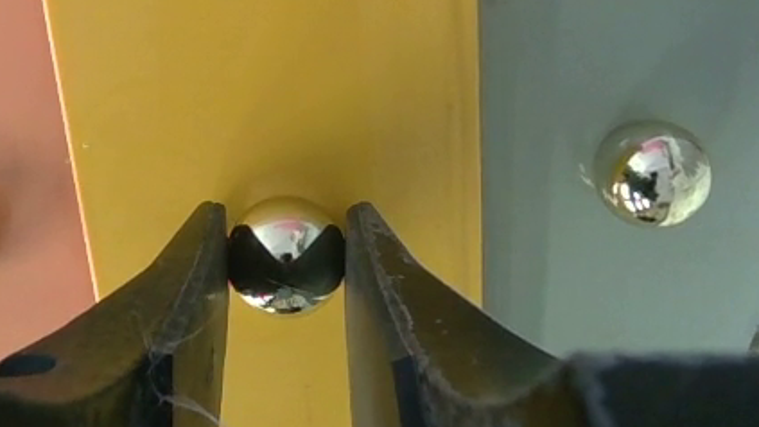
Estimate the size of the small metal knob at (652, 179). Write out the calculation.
Real span ≈ 2.1 cm
Edge pixels: (652, 122), (652, 225)
Span in the image = 225 - 122 = 103 px
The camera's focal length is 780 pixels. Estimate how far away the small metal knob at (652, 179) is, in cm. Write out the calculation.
Depth = focal length * real span / span in the image = 780 * 2.1 / 103 = 15.9 cm
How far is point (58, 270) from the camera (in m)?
0.163
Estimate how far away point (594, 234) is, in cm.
17.4
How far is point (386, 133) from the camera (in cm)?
14.6
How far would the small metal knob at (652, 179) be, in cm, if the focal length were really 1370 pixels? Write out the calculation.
Depth = focal length * real span / span in the image = 1370 * 2.1 / 103 = 27.9 cm
